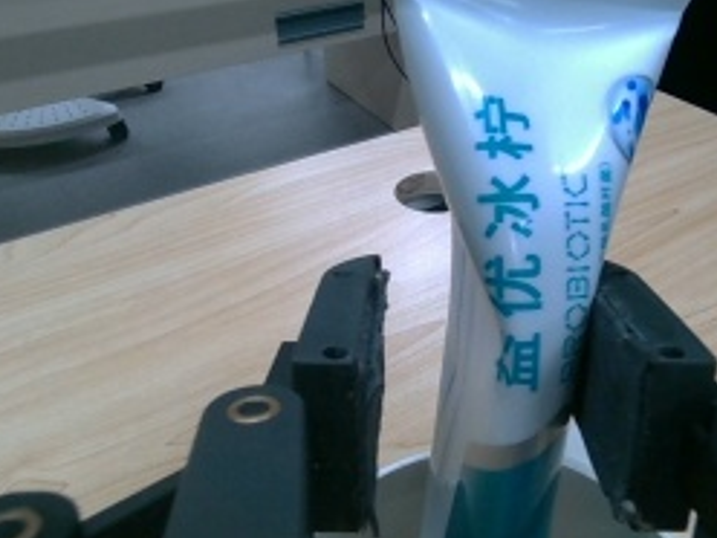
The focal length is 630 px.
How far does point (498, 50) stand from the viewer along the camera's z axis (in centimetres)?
8.2

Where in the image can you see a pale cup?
(602, 533)

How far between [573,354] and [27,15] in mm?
1353

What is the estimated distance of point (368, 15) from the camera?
1.48 meters

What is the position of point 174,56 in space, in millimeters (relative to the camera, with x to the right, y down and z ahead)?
(-379, -443, 1340)

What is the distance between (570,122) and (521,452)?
4.6cm

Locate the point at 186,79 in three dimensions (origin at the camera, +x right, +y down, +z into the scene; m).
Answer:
(-0.594, -0.660, 2.240)

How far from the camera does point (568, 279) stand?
0.274 feet

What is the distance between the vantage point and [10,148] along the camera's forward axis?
1846 mm

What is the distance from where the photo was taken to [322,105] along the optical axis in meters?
2.02

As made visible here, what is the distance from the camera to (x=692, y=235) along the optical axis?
1.131ft

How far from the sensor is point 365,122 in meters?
1.91

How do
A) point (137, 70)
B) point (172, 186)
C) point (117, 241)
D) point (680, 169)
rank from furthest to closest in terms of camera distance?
1. point (172, 186)
2. point (137, 70)
3. point (680, 169)
4. point (117, 241)

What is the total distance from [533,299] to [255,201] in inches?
13.10

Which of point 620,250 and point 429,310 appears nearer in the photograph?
point 429,310

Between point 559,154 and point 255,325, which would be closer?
point 559,154

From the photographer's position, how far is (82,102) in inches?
71.22

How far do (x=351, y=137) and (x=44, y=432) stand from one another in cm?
164.3
